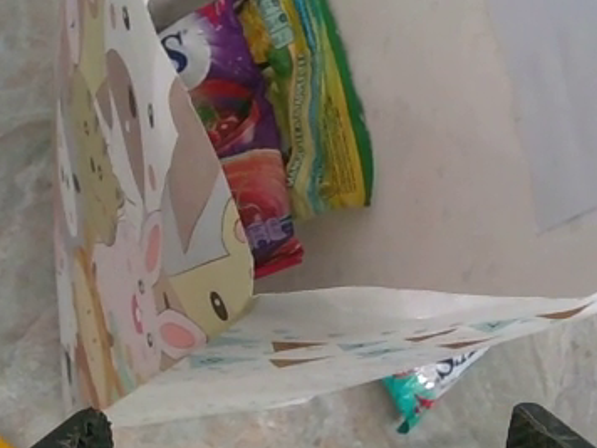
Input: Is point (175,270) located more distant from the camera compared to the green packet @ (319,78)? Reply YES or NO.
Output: NO
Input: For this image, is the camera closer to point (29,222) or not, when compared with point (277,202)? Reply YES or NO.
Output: NO
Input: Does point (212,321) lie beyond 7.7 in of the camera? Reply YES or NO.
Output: NO
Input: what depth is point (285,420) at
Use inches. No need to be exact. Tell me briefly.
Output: Somewhere near 15 in.
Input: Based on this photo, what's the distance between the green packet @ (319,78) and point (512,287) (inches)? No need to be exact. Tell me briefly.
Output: Somewhere around 6 in.
